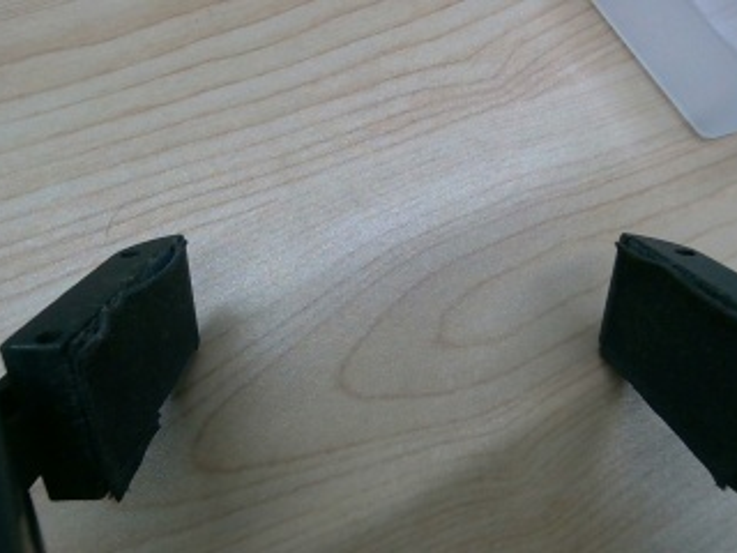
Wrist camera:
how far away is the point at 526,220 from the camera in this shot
11.1 centimetres

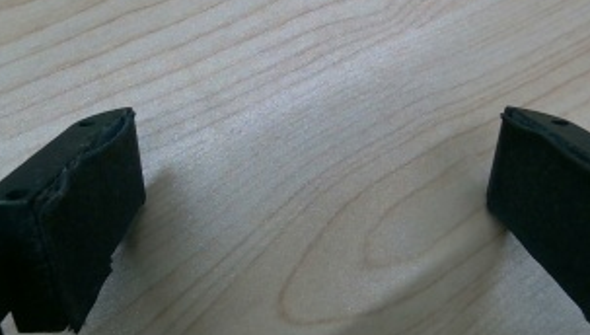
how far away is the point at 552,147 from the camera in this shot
7.4 centimetres

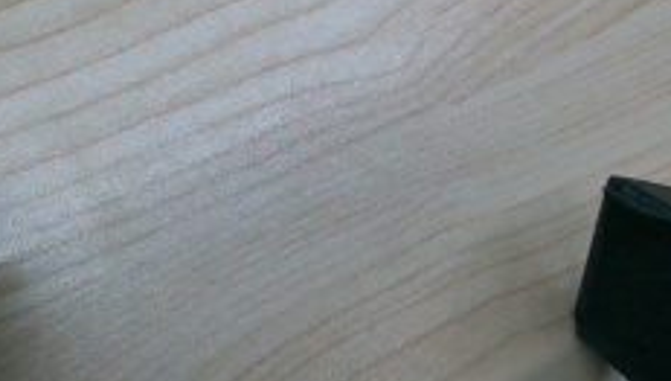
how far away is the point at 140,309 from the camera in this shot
9.0 centimetres

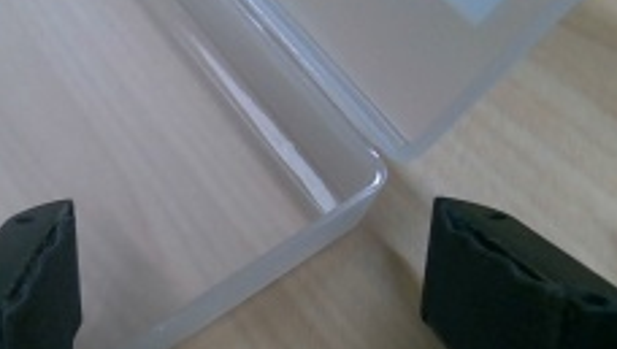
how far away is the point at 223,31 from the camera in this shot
13.3 centimetres

